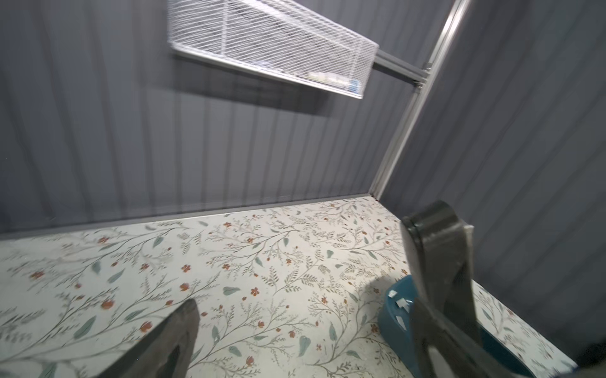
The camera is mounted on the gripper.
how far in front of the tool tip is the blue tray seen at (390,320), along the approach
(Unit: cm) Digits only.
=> 17.3
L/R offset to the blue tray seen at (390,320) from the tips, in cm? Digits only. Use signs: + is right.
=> +15.6
